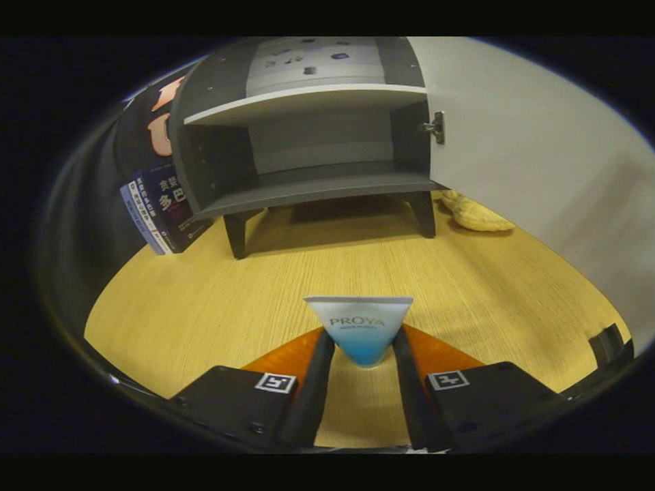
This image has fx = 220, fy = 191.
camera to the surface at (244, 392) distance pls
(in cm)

6.3

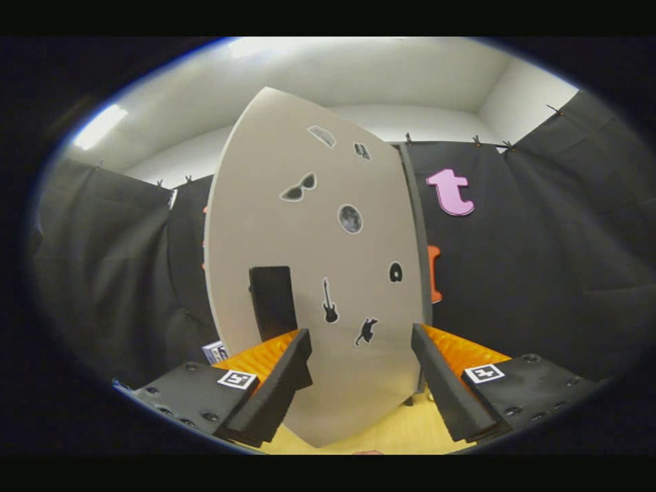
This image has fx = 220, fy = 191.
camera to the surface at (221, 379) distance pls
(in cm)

7.0

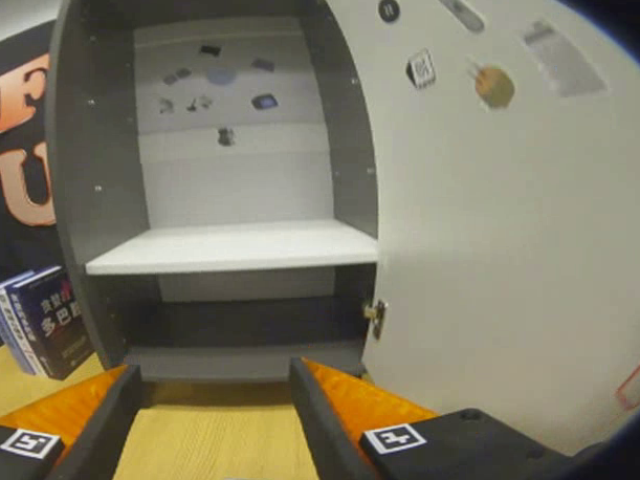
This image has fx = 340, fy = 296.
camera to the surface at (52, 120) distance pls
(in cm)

27.7

